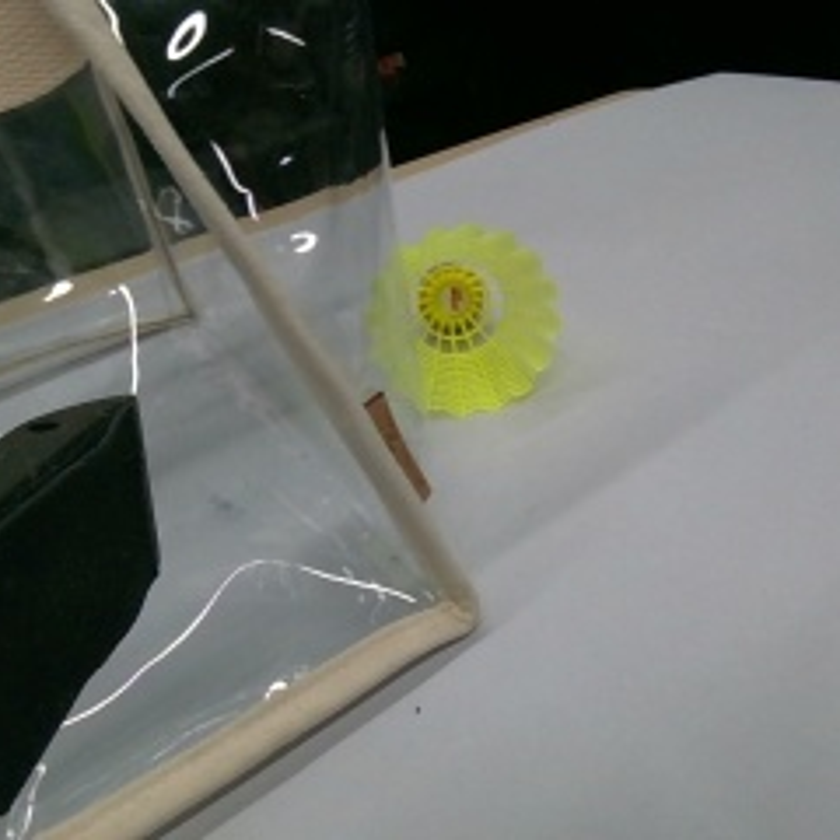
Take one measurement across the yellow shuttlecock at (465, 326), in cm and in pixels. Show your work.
Actual size ≈ 6.4 cm
Opposite edges: (449, 228), (479, 411)
Apparent size = √((479 - 449)² + (411 - 228)²) = 185 px
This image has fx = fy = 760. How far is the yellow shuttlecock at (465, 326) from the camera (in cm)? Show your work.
Depth = focal length × actual size / apparent size = 760 × 6.4 / 185 = 26.3 cm
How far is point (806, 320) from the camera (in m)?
0.292
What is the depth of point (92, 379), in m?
0.323
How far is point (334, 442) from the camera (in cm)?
26.3
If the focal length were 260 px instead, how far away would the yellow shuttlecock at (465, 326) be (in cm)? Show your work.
Depth = focal length × actual size / apparent size = 260 × 6.4 / 185 = 9.0 cm
